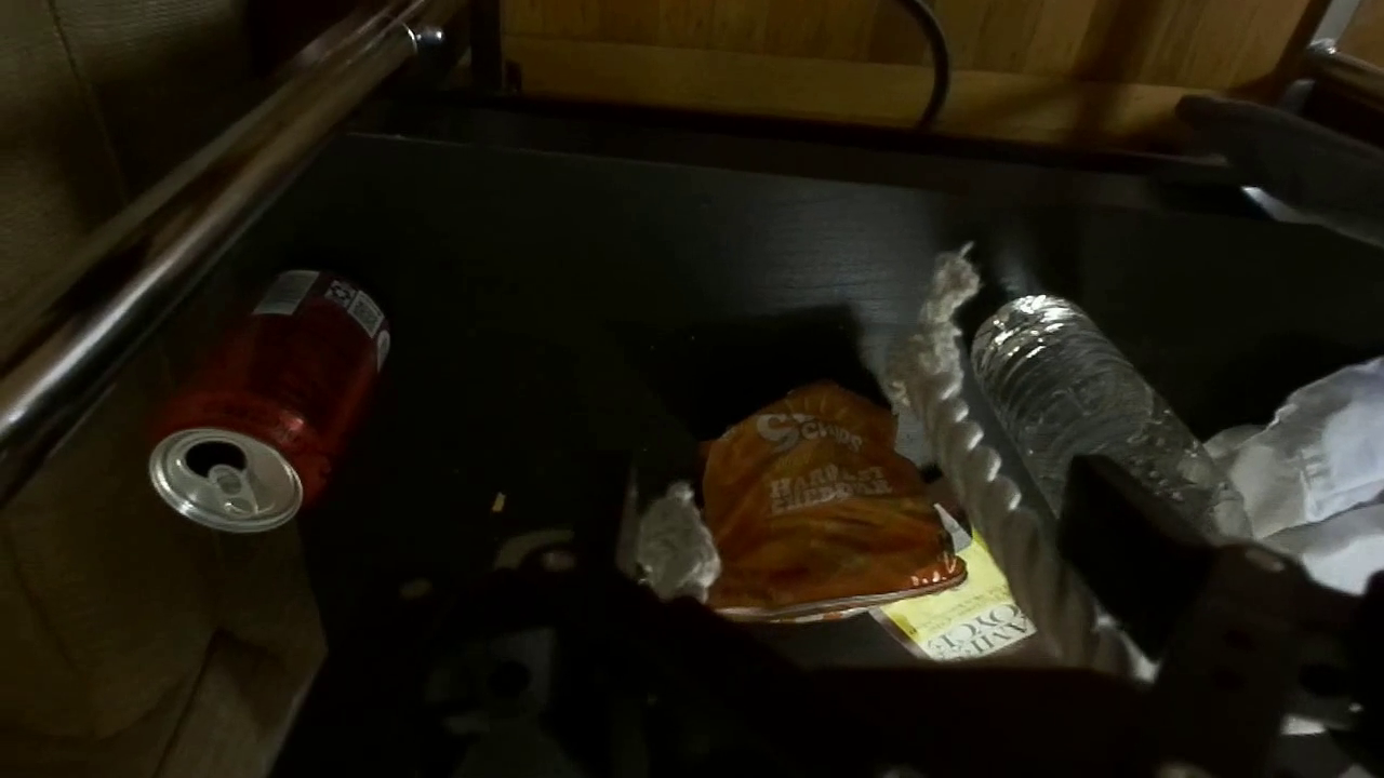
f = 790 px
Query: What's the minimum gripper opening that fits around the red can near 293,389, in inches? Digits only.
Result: 2.5
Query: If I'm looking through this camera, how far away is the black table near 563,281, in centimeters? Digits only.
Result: 39.7
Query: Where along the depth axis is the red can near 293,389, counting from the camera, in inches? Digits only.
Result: 12.3
